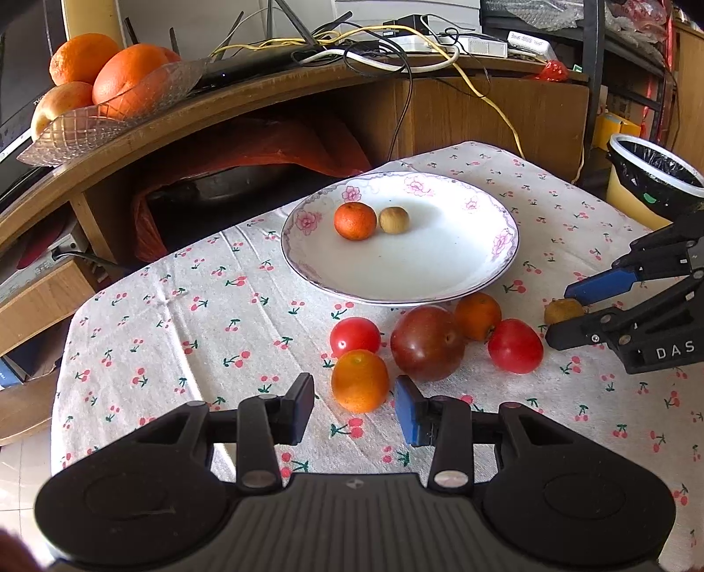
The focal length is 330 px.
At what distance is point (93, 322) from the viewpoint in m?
0.231

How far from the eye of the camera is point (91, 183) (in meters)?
0.231

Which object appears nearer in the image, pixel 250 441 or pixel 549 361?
pixel 250 441

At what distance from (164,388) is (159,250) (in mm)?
214

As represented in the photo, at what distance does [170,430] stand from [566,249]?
30.6 cm

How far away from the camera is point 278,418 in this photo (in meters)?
0.097

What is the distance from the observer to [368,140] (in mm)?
481

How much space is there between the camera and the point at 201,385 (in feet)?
0.607

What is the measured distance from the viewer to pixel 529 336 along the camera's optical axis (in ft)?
0.540

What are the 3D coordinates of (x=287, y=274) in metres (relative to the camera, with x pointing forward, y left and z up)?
(0.254, 0.053, 0.024)

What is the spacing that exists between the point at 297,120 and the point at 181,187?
0.198m

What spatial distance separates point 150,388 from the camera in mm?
184

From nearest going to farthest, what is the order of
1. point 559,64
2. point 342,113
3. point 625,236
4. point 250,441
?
point 250,441 < point 625,236 < point 559,64 < point 342,113

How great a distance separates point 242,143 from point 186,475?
0.404 meters

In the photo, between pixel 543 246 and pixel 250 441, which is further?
pixel 543 246

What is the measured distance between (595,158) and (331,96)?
73.1 centimetres

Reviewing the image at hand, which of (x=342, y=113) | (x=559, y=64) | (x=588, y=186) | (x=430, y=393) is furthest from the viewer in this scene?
(x=588, y=186)

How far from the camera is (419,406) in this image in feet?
0.343

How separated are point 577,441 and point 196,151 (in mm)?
461

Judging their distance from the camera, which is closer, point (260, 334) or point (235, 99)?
point (260, 334)

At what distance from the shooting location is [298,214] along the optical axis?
0.264 metres

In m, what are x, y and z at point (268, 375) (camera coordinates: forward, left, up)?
(0.190, 0.052, -0.042)

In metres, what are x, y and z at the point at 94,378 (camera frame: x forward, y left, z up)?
(0.189, 0.201, -0.057)
